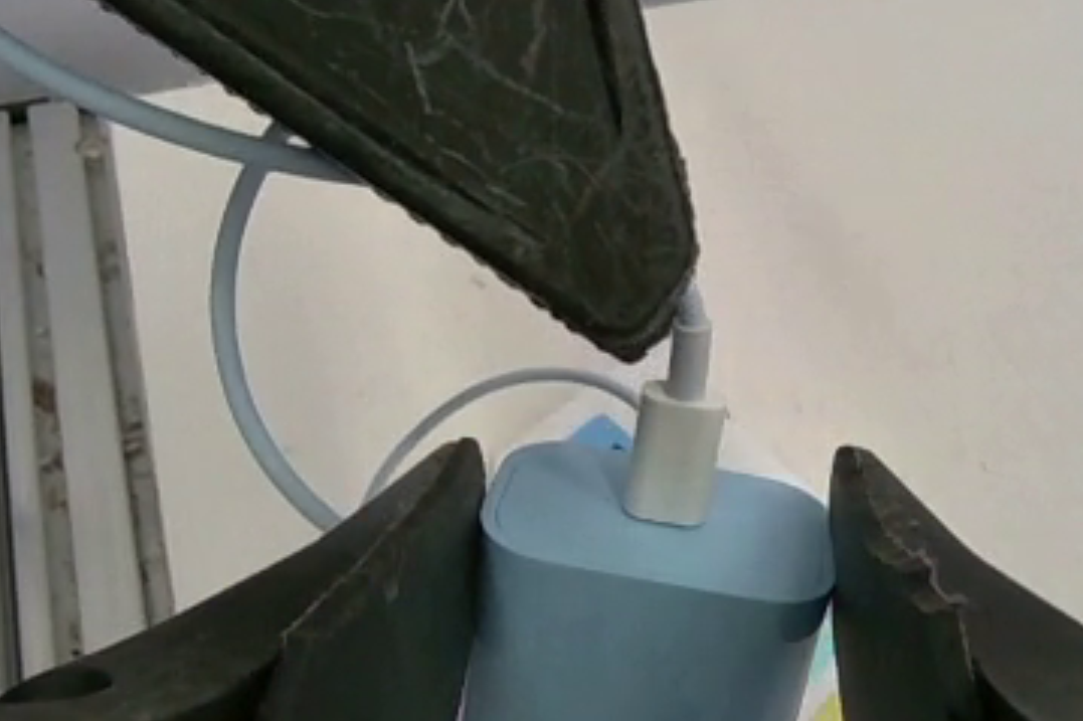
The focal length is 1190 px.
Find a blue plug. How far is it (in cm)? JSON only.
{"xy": [641, 707], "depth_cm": 13.2}
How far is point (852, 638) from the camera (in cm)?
12.6
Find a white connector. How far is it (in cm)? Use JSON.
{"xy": [671, 454], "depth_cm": 13.8}
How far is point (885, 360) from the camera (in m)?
0.489
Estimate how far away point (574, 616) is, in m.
0.131
